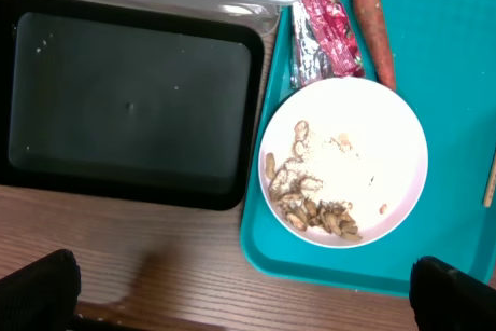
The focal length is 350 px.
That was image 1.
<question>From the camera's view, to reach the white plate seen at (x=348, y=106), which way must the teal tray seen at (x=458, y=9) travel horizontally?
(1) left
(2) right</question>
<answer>(1)</answer>
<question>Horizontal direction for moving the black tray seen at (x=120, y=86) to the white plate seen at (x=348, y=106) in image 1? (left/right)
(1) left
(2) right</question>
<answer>(2)</answer>
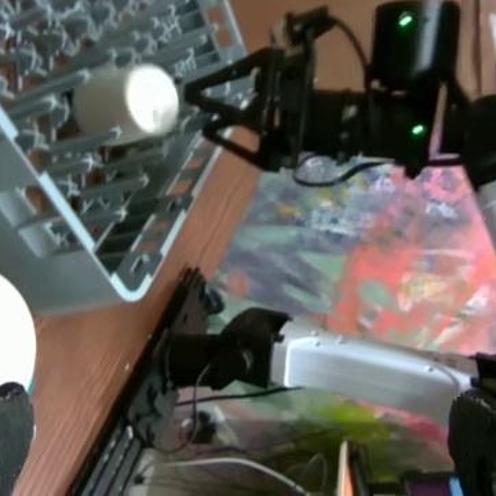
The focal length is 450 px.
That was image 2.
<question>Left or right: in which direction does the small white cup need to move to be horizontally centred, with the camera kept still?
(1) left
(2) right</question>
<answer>(2)</answer>
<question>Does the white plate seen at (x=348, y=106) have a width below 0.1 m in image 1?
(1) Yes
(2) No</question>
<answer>(2)</answer>
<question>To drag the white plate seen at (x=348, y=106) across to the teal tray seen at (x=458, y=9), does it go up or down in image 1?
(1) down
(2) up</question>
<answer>(2)</answer>
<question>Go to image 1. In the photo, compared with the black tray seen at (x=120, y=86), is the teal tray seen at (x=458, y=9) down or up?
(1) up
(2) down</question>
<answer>(1)</answer>
